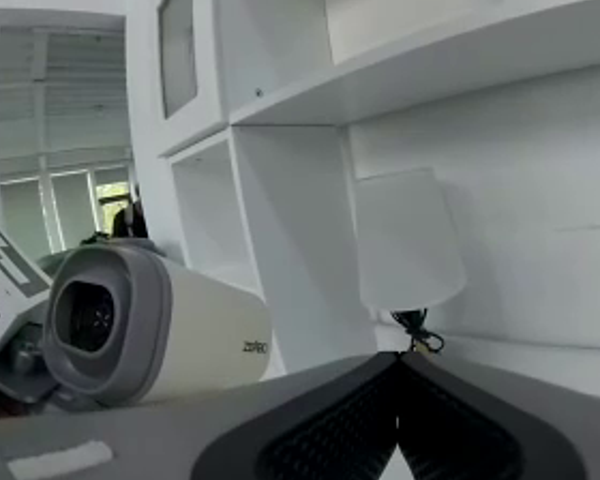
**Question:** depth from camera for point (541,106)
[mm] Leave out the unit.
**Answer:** 335

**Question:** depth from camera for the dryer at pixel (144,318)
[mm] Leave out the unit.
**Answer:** 131

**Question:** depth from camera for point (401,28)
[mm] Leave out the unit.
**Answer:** 453

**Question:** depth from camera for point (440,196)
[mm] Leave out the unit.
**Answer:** 389

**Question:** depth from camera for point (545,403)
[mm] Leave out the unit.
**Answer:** 63

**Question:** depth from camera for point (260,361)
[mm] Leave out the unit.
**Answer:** 206

